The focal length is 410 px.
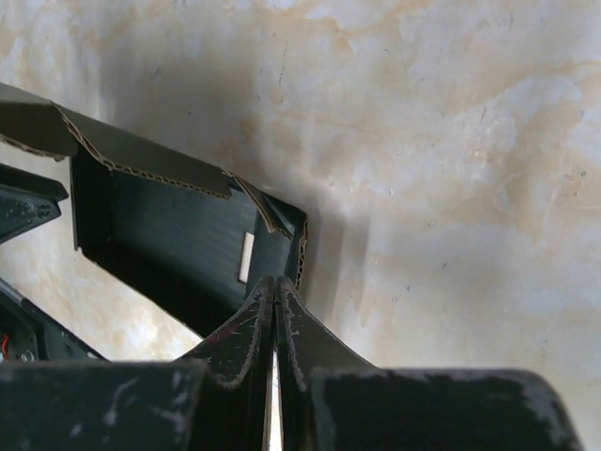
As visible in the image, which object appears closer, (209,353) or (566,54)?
(209,353)

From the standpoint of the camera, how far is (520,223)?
14.2 cm

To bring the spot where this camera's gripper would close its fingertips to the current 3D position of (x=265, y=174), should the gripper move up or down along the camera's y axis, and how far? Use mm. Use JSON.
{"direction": "up", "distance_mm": 46}

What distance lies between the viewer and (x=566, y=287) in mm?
138

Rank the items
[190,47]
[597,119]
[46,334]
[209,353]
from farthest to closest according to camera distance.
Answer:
[46,334] → [190,47] → [597,119] → [209,353]

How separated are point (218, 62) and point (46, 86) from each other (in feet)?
0.579

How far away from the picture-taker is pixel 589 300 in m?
0.135

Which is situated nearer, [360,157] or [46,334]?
[360,157]

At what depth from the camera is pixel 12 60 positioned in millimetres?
313

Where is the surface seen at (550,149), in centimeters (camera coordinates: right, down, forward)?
(8.0, -2.4, 13.2)

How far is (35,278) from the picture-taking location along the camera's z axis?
38.0 cm

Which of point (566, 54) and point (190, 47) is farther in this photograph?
point (190, 47)

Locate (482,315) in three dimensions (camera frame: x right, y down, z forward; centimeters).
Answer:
(6.9, 3.4, 15.5)

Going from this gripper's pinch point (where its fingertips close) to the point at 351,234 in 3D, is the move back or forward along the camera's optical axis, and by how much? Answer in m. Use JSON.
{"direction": "forward", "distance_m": 0.030}

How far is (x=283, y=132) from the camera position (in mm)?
187

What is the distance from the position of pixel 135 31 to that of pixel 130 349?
225 mm

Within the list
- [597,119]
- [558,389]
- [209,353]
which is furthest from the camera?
[558,389]

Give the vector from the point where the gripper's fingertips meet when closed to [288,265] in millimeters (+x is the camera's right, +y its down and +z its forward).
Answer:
(3, -2, 48)

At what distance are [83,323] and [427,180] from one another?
0.318m

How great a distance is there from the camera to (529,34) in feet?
0.424

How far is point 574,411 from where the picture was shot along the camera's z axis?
0.475 feet

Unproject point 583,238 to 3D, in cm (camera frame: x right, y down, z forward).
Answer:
(9.1, 0.4, 13.3)

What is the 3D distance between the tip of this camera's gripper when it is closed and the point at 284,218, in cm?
4.8

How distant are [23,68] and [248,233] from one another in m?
0.246

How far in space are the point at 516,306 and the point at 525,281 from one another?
1.0 centimetres

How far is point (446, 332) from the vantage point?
0.540ft
